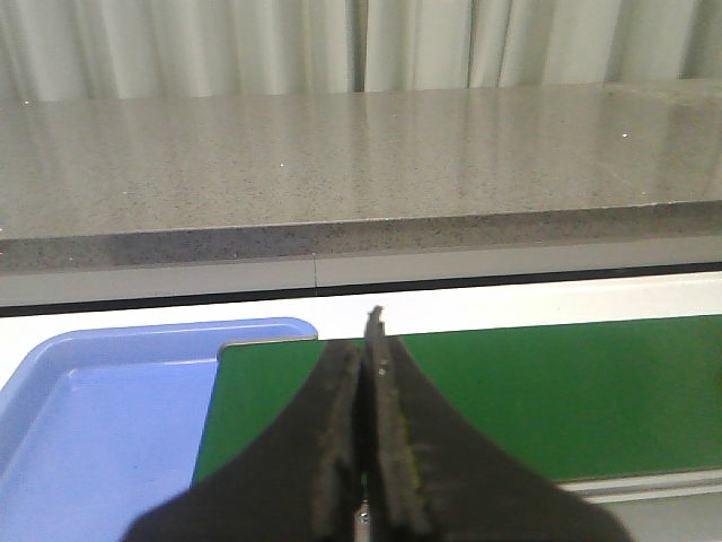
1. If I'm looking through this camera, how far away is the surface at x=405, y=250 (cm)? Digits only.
61.9
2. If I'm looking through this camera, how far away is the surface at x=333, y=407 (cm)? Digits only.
8.7
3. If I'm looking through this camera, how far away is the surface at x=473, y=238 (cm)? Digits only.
61.8
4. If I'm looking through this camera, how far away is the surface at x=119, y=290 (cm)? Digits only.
61.2
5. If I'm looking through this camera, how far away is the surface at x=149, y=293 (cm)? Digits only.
61.7
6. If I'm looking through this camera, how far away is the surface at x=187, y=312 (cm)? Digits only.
60.9
